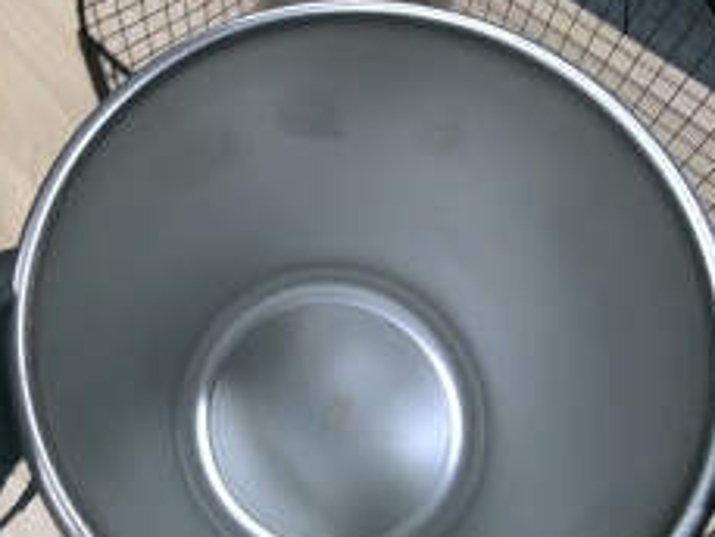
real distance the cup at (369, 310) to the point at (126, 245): 4.6 cm
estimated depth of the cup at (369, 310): 12.2 cm
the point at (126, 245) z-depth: 9.3 cm
